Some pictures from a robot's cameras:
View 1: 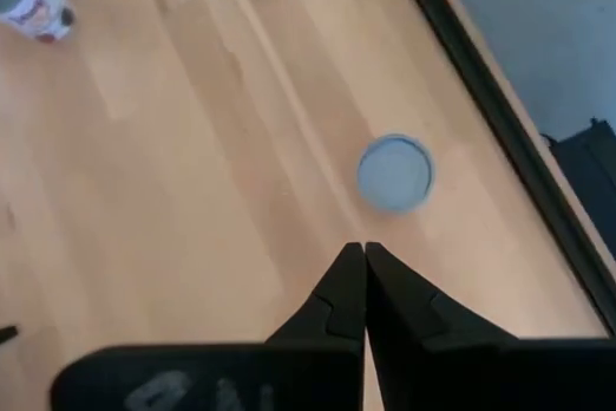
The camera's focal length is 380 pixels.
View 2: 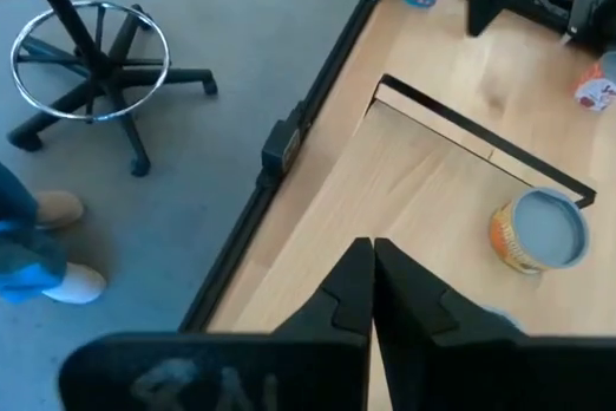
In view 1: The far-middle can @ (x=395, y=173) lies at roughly 12.3 inches from the camera.
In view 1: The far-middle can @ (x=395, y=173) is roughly 2.4 inches across.
